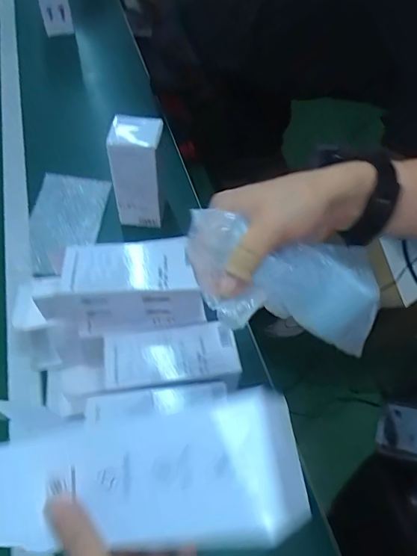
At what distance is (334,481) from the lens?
0.73m

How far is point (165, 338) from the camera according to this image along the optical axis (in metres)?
0.54

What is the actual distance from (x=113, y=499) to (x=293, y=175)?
252mm

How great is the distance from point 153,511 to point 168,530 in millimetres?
13

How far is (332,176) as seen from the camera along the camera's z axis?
1.051 feet

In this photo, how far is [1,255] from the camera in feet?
4.20

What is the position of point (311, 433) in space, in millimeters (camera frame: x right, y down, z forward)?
(183, 277, 754)

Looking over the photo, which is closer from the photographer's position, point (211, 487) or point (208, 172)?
point (211, 487)

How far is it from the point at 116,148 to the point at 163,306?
0.786 ft

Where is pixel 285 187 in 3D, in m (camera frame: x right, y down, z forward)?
(0.056, -0.066, 0.311)

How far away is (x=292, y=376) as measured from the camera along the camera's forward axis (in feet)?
2.50

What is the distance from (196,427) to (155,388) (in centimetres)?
25.1

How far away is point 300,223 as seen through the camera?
1.022ft

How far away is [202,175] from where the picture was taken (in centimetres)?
153.4

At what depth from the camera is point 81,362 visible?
1.853 feet

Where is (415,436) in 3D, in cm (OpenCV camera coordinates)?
(18.3, 14.0, 37.3)

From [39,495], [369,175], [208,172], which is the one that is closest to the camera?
[39,495]

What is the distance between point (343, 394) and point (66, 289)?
1.729 ft

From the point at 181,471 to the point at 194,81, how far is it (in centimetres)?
93.1

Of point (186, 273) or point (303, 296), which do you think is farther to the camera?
point (186, 273)

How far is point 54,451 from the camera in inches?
10.87

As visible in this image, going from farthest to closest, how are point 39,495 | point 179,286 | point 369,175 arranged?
point 179,286
point 369,175
point 39,495
